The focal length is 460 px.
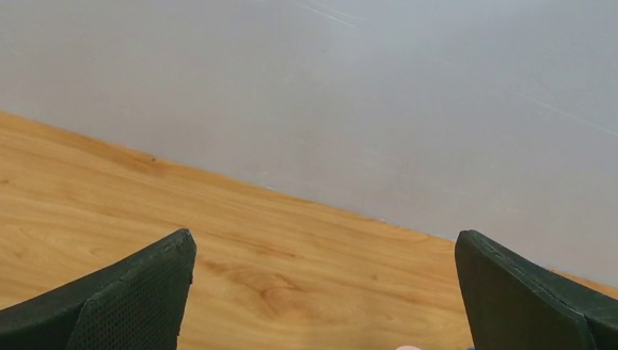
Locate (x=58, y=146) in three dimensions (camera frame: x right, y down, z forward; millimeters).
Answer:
(-272, -31, 510)

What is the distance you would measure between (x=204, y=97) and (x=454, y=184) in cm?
32.1

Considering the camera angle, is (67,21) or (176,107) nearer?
(67,21)

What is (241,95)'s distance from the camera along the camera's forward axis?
499 millimetres

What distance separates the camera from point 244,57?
1.539 ft

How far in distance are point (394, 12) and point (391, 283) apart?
12.12 inches

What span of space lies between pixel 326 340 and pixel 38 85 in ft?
1.311

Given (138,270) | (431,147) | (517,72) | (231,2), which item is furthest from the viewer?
(431,147)

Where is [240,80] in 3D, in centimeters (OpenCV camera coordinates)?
(-7.1, -9.9, 48.7)

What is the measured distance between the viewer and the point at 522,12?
0.434m

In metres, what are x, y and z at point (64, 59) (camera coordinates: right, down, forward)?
(-0.246, -0.117, 0.474)

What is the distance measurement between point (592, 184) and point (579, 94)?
15.1 cm

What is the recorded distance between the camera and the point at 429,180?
57.6 centimetres

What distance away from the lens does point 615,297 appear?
2.308 feet

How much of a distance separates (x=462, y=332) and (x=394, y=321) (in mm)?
94

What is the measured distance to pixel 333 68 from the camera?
18.79 inches

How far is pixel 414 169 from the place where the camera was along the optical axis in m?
0.564

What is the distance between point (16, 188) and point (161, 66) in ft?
0.601

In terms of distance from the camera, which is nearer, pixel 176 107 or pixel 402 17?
pixel 402 17

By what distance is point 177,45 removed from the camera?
0.462 metres

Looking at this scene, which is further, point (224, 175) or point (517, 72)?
point (224, 175)

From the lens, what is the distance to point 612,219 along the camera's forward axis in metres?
0.619

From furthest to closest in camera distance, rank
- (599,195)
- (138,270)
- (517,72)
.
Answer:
(599,195) > (517,72) > (138,270)
